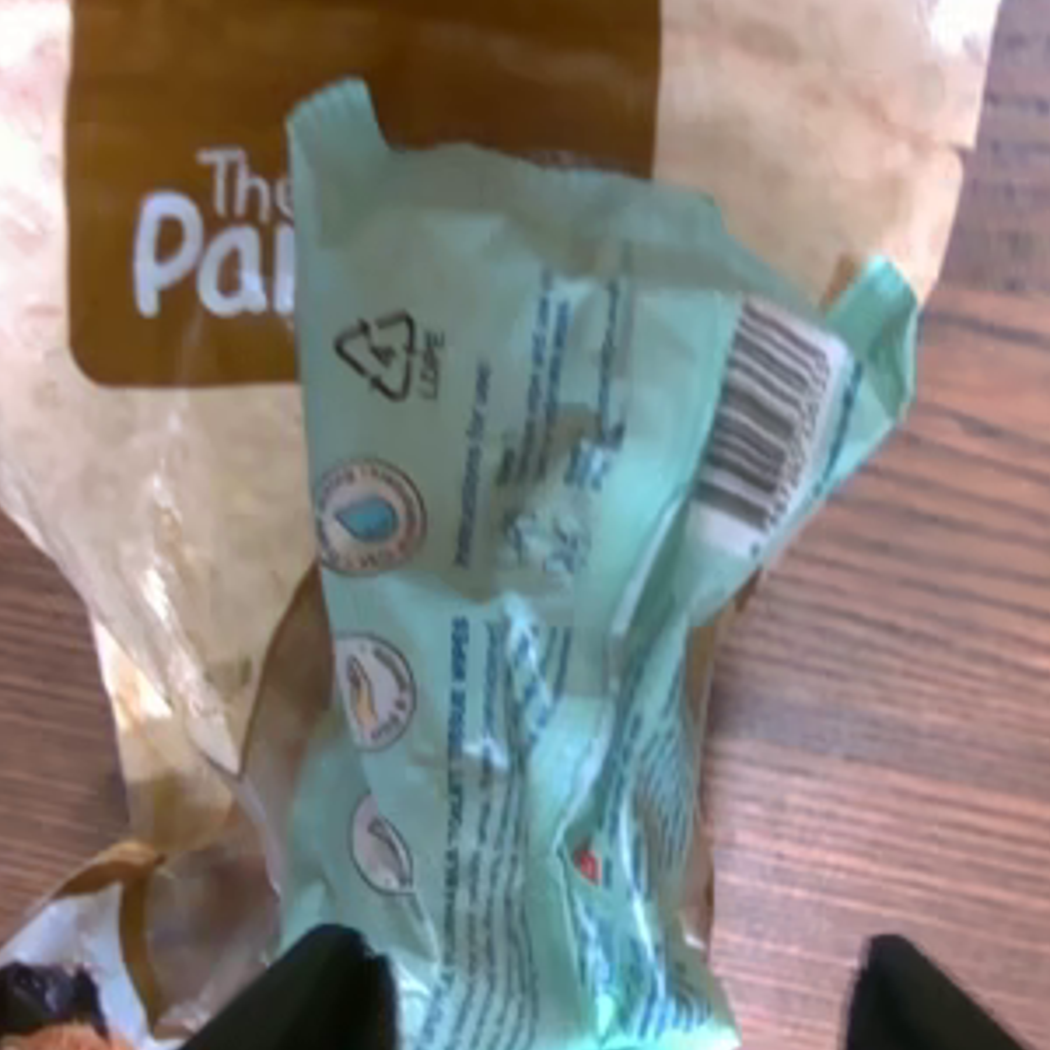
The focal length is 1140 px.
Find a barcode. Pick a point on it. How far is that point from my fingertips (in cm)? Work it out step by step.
Where the fingertips would meet: at (594, 988), depth ≈ 9.5 cm
Barcode: at (785, 358), depth ≈ 12.7 cm
Forward = object depth - fingertip depth = 12.7 - 9.5 = 3.2 cm
Right of the fingertips ≈ 2.1 cm
Down from the fingertips ≈ -5.9 cm
Total distance = √(forward² + right² + down²) = √(3.2² + 2.1² + (-5.9)²) = 7.0 cm
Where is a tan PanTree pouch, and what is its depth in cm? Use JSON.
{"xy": [29, 99], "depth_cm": 12.9}
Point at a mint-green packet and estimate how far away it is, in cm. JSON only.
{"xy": [596, 411], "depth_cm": 12.1}
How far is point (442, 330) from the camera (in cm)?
11.8
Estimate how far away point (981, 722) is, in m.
0.19
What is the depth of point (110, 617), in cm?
15.0
